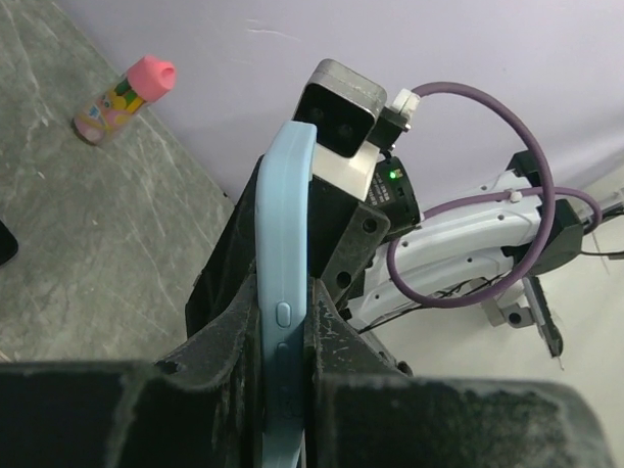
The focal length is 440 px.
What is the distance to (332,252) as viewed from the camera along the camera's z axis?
232 mm

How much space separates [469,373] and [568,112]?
0.834 m

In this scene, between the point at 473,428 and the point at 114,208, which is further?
the point at 114,208

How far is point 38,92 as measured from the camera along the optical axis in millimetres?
475

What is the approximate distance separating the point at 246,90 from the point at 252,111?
35 millimetres

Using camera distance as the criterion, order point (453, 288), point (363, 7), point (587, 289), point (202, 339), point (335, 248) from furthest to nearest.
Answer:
point (587, 289), point (363, 7), point (453, 288), point (335, 248), point (202, 339)

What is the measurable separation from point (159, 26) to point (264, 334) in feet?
2.206

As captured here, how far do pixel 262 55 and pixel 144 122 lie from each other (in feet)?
0.658

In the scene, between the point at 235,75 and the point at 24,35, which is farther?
the point at 235,75

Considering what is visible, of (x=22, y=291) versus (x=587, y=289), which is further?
(x=587, y=289)

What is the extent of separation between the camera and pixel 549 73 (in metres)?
0.686

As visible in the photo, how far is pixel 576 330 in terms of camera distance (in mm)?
1193

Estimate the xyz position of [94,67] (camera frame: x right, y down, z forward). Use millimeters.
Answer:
(-293, -223, 586)

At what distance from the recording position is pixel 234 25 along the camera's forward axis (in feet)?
2.091

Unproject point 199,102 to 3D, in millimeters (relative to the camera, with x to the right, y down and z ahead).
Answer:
(-179, -209, 700)

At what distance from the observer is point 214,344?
87 mm

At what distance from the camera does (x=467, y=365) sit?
4.158 ft

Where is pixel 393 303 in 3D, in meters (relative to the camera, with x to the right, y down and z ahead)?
(0.092, 0.079, 0.499)

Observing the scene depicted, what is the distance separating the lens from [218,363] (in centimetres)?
7.8

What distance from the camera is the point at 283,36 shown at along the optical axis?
2.116ft

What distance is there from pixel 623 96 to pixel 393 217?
641 millimetres

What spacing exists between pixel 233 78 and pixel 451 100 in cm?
34.3

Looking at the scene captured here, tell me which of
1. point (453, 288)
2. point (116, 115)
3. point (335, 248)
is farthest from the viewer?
point (453, 288)
